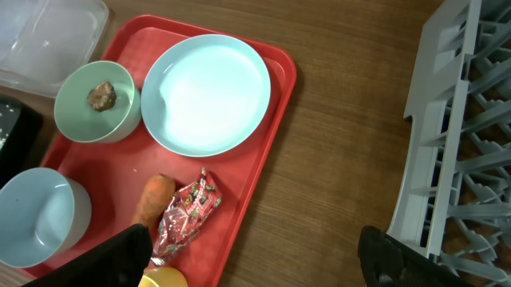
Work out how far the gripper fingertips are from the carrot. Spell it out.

ten inches

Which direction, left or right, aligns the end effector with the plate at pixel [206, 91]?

left

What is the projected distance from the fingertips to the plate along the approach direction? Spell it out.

twelve inches

